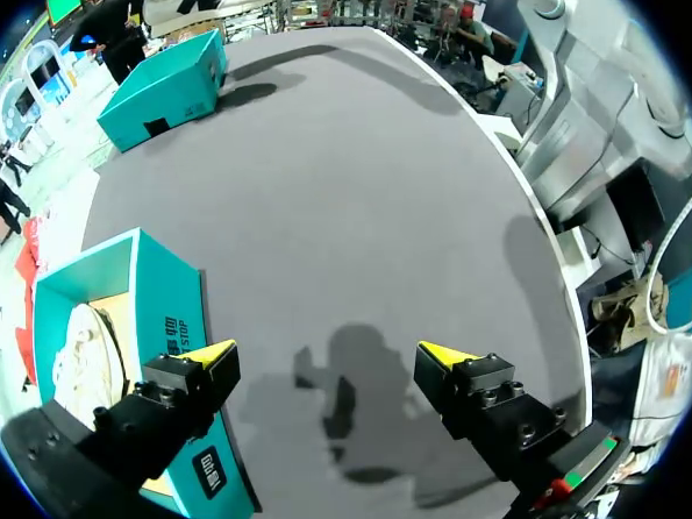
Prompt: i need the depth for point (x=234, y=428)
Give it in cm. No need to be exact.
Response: 24 centimetres.

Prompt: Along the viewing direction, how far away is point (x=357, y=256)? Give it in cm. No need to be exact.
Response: 33 centimetres.

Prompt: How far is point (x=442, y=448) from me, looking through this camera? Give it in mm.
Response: 240 millimetres.

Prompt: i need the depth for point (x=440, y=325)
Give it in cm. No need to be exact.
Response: 30 centimetres.

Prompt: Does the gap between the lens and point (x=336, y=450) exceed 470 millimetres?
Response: No.

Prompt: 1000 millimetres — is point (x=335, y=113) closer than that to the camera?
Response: Yes.

